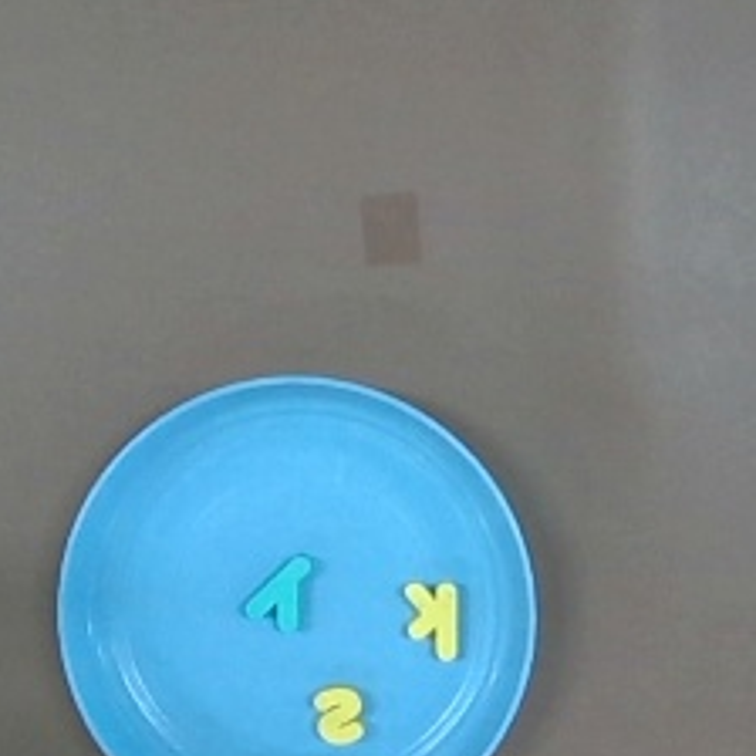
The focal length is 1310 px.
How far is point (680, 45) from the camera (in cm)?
55.0
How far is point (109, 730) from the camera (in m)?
0.55
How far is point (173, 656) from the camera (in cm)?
56.2
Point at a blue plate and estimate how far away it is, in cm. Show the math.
Pixel: (295, 703)
Edge pixels: (59, 614), (534, 614)
Size in pixels = 534 - 59 = 475 px
True size ≈ 19.9 cm
Distance = focal length × true size / size in pixels = 1310 × 19.9 / 475 = 54.9 cm
